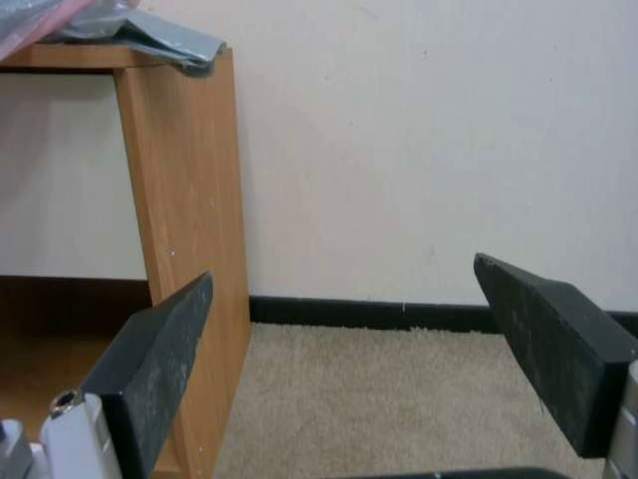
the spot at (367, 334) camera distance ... 0.776 meters
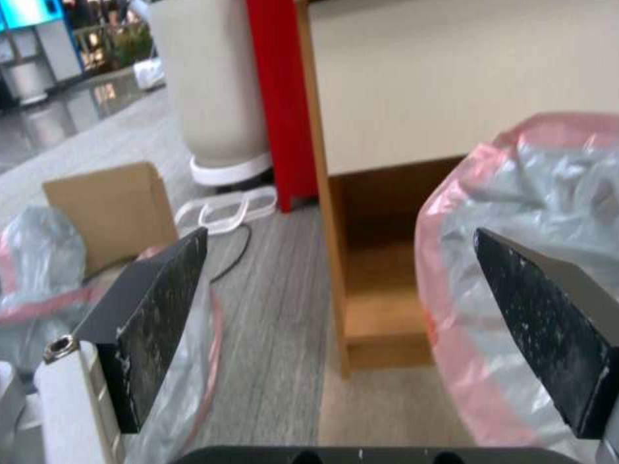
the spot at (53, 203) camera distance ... 0.831 meters
